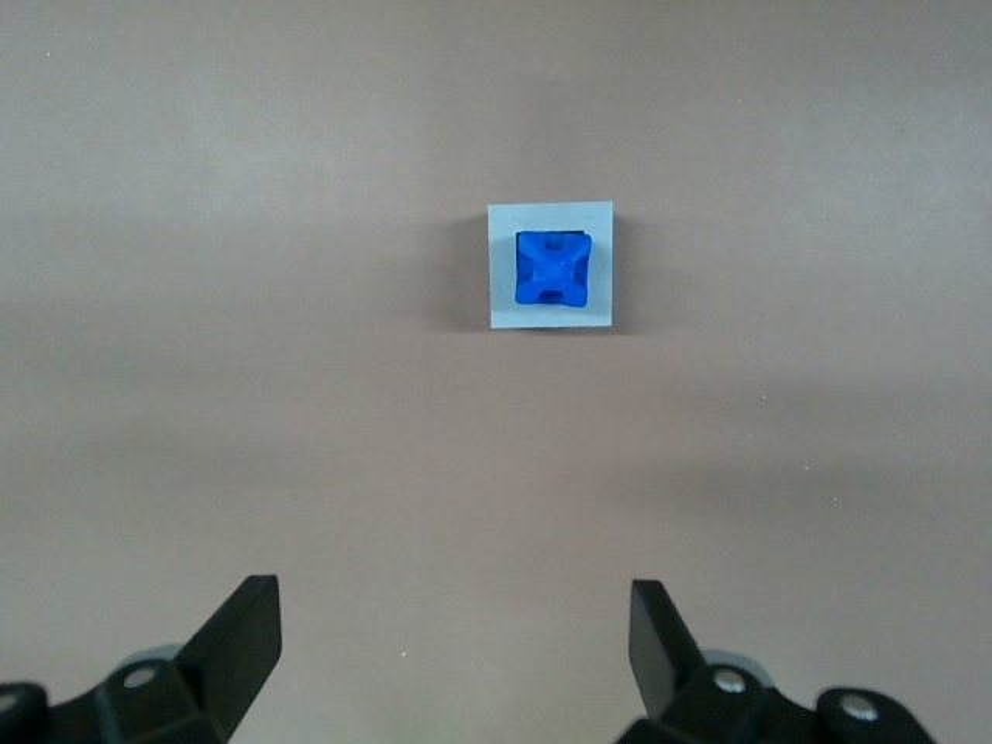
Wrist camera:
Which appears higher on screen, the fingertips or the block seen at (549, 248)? the block seen at (549, 248)
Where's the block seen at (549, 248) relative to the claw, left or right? right
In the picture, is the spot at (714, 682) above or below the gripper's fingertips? below
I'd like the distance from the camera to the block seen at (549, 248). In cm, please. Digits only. 42.3
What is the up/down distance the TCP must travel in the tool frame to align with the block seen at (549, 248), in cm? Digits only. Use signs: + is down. -10.6
